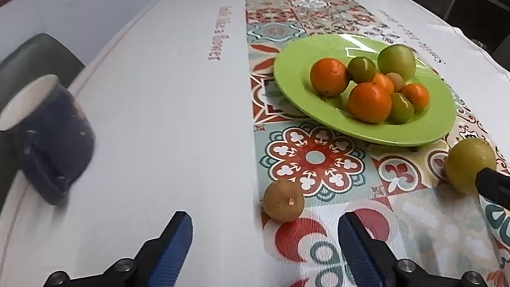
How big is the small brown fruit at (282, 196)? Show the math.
Actual span: about 3.0 cm
Opposite edges: (282, 178), (282, 223)
Span in the image = 223 - 178 = 45 px
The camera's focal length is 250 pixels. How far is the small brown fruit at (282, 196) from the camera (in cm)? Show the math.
Depth = focal length * actual span / span in the image = 250 * 3.0 / 45 = 16.7 cm
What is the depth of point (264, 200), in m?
0.17
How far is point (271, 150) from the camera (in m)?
0.22
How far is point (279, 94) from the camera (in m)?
0.27
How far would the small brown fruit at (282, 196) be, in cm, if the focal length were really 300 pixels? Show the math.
Depth = focal length * actual span / span in the image = 300 * 3.0 / 45 = 20.0 cm
